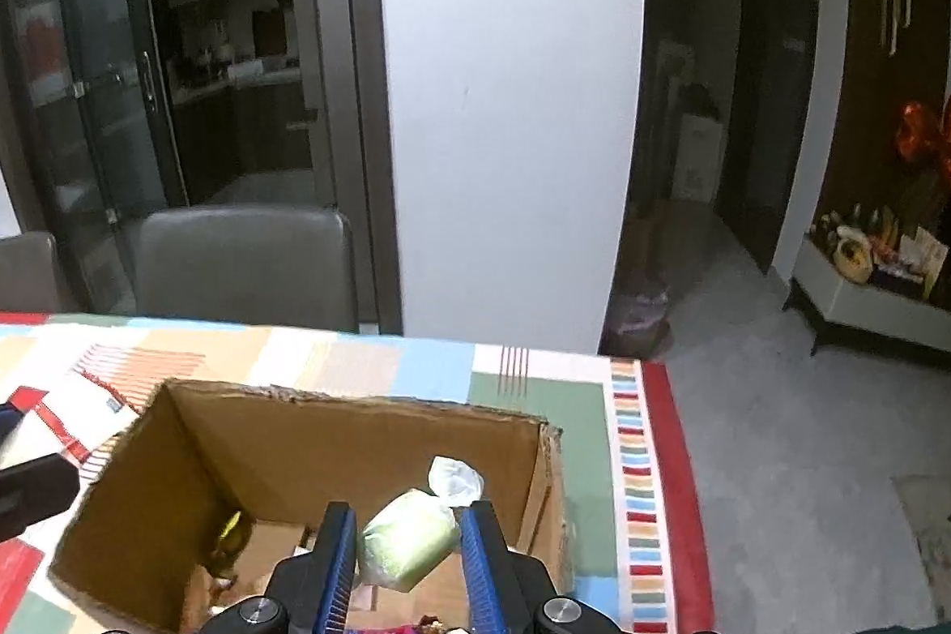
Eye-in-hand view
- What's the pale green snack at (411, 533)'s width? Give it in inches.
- ~0.8in.
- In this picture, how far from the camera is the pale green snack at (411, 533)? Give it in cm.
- ~11.7cm.
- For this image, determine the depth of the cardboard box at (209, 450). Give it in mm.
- ~318mm.
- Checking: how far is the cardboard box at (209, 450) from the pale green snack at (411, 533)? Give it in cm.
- ~24.3cm.
